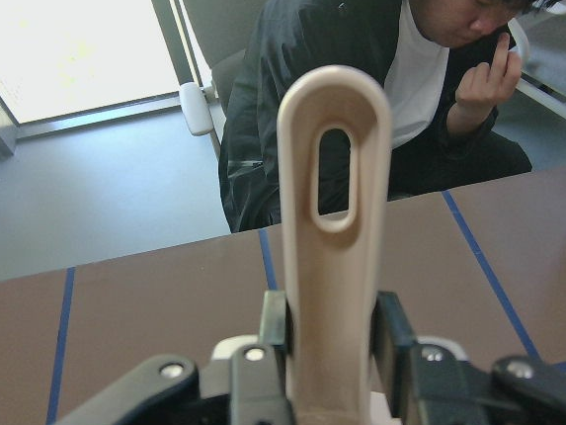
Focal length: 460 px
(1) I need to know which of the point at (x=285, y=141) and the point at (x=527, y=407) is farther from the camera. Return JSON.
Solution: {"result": "point at (x=285, y=141)"}
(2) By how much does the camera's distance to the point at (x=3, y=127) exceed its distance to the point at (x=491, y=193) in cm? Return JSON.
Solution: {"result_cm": 154.0}
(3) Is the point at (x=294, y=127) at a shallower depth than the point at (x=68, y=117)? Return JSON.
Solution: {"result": true}
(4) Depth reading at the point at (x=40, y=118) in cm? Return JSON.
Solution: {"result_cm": 223.2}
